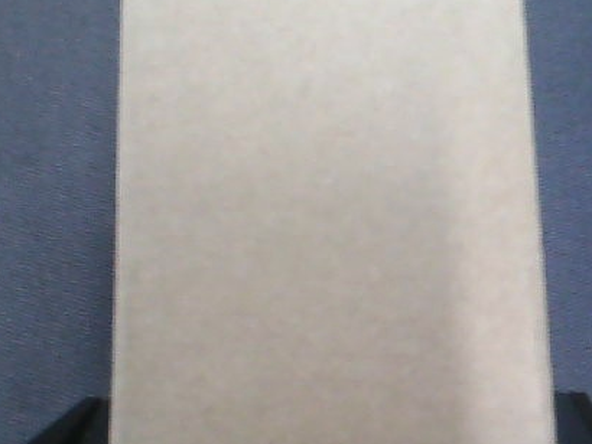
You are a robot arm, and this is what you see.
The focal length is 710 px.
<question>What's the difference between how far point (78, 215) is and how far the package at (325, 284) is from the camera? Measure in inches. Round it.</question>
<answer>7</answer>
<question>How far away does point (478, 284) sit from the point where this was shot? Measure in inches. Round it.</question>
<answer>3</answer>
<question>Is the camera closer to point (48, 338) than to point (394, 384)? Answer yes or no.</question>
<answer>No</answer>
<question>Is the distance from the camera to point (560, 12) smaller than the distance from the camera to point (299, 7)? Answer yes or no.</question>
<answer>No</answer>
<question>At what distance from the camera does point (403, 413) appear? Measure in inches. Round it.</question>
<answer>3</answer>
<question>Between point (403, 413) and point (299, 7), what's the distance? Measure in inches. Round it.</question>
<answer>2</answer>
